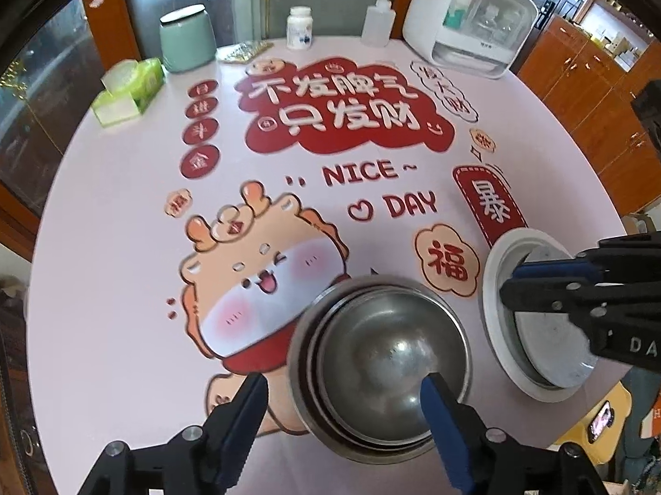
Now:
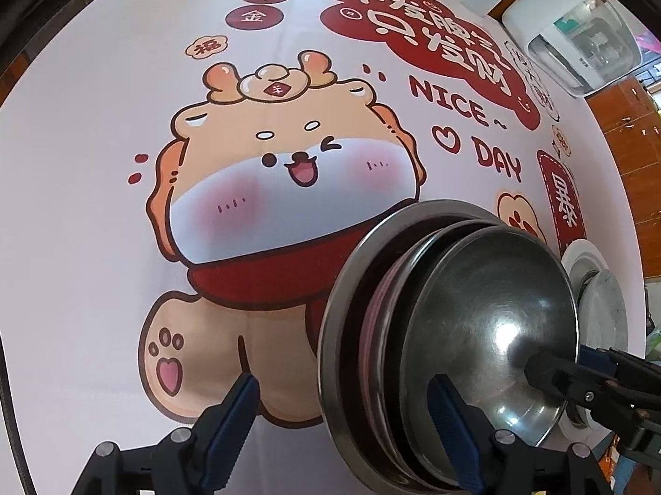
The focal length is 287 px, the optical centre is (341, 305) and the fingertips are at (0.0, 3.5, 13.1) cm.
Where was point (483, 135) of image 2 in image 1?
[393, 188]
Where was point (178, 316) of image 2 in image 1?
[223, 387]
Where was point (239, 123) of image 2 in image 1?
[220, 263]
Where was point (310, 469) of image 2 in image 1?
[321, 458]
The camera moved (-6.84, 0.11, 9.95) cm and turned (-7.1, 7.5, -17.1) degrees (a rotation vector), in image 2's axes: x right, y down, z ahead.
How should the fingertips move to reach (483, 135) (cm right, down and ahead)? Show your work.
Match in image 1: (393, 188)
Lens distortion: too large to triangulate
Depth by eye ~ 21.3 cm
Right of the camera ~ 13.5 cm
Down from the camera ~ -16.3 cm
From the fingertips = (right, down, depth) - fingertips = (13.5, -16.3, 21.3) - (0.0, 3.5, 13.1) = (13.5, -19.8, 8.2) cm
Would closing now pinch that exact spot? no
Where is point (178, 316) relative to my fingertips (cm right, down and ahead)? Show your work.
Match in image 1: (223, 387)
Lens distortion: too large to triangulate
Depth by eye ~ 13.0 cm
Right of the camera ~ -8.3 cm
Down from the camera ~ 0.6 cm
From the fingertips = (right, down, depth) - fingertips = (-8.3, 0.6, 13.0) - (0.0, 3.5, 13.1) = (-8.3, -2.9, -0.1) cm
Would closing now pinch that exact spot? no
